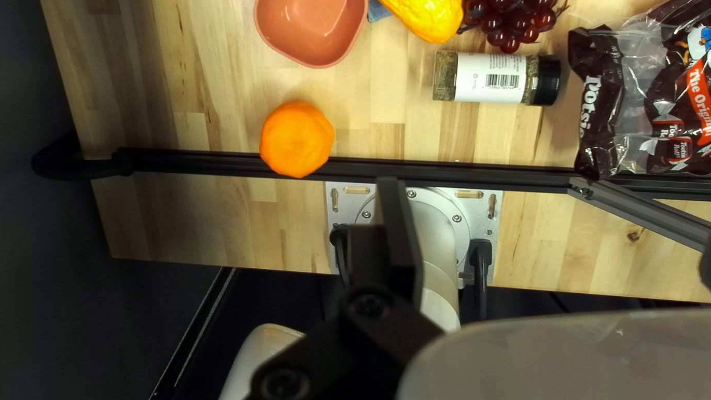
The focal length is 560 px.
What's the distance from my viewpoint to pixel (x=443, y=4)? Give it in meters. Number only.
0.445
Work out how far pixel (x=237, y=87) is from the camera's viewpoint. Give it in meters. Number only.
0.561
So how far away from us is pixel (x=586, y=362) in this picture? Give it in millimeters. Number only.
73
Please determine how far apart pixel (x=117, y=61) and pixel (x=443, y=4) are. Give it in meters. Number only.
0.338
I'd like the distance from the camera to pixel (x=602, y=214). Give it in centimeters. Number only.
57.8
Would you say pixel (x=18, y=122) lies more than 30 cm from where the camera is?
Yes
